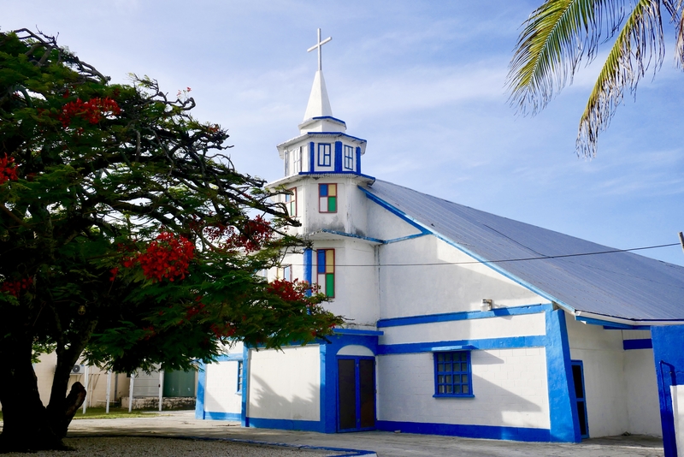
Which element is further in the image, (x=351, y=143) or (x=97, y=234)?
(x=351, y=143)

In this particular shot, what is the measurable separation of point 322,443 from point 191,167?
824cm

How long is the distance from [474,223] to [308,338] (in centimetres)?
1521

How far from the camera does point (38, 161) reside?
9.88 meters

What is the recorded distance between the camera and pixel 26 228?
371 inches

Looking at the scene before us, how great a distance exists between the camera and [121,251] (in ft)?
31.9

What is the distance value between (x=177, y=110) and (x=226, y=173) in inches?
64.5

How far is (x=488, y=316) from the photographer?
1784 centimetres

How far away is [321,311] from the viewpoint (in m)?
13.1

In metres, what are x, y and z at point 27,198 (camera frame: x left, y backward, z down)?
(4.31, -8.59, -0.42)

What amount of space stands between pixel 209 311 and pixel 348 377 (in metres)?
10.2

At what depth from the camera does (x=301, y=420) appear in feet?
65.2

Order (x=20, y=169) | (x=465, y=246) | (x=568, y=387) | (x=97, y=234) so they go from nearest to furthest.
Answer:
(x=20, y=169)
(x=97, y=234)
(x=568, y=387)
(x=465, y=246)

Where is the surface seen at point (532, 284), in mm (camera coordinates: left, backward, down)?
(-5167, -17016, 1521)

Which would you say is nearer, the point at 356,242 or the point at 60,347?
the point at 60,347

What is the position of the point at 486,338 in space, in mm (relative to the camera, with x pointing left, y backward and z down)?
(-4100, -17828, 3127)

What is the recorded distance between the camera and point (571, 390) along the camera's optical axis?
1585 centimetres

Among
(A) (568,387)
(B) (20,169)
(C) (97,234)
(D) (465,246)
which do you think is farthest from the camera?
(D) (465,246)

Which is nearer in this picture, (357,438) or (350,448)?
(350,448)

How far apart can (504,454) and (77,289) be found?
9.71 m

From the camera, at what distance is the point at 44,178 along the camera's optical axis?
8438mm

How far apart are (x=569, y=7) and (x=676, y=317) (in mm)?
16102

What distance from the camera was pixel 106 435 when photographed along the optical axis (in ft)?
57.6
